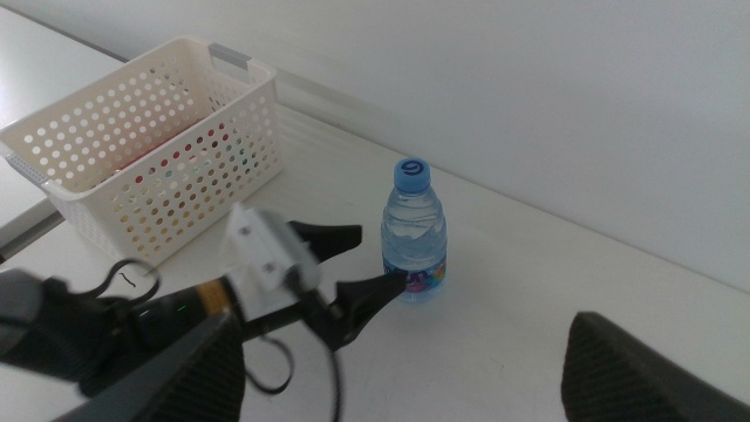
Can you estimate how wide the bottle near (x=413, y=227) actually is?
About 0.059 m.

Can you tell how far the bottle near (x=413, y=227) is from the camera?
About 0.464 m.

